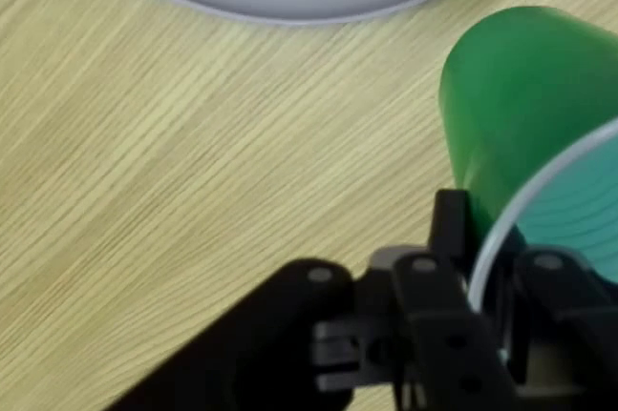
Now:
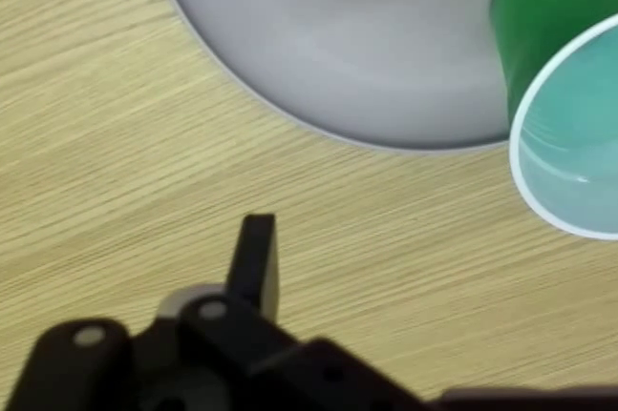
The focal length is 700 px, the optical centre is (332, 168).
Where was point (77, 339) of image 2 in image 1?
on the gripper
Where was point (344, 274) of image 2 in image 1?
[379, 184]
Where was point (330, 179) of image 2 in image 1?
[319, 79]
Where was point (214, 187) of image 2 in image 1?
[201, 127]
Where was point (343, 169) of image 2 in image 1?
[328, 62]
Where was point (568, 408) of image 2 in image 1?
on the gripper
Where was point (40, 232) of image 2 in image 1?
[56, 228]
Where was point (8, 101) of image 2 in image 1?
out of view
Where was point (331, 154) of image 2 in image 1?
[308, 49]
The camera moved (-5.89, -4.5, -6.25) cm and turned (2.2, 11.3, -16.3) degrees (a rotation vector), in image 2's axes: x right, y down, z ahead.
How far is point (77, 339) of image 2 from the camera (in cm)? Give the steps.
Match in image 1: it moves with the camera, so can't triangulate
Estimated depth ≈ 10.6 cm
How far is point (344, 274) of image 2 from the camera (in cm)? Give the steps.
Match in image 1: (379, 184)
Lens distortion: small
Corrected for the turn = (379, 184) rotated by (-2.2, -11.3, 16.3) degrees = (232, 204)
Shift in x = 232 - 344 = -112 px
Pixels from centre = 232 - 332 = -100 px
Depth = (focal length · move right - pixels from centre · move ahead) / shift = (700 · (-5.89) - (-100) · (-6.25)) / (-112) = (-4123 - 625) / (-112) = -4748 / (-112) = 42.4 cm
